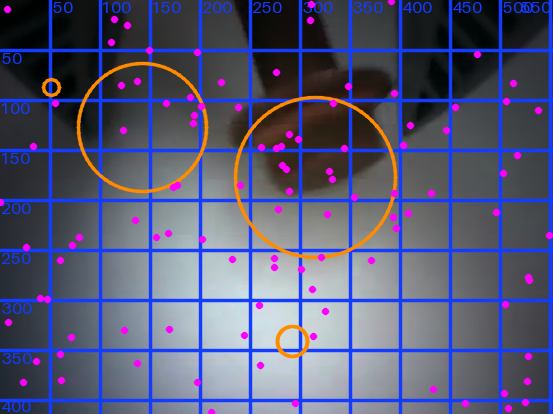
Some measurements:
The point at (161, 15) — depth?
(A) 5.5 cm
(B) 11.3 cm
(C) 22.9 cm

B

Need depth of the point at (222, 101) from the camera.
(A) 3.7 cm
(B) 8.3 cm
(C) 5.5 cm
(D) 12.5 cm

D

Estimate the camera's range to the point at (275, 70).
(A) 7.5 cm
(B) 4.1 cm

A

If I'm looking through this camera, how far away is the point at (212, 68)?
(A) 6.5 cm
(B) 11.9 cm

B

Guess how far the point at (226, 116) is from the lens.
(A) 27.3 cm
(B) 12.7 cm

B

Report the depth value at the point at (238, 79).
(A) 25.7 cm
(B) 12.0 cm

B

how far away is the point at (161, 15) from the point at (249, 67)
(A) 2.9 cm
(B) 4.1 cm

A

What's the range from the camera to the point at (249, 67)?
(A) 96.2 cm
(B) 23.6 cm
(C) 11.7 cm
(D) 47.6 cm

C

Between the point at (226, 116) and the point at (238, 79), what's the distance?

1.3 cm

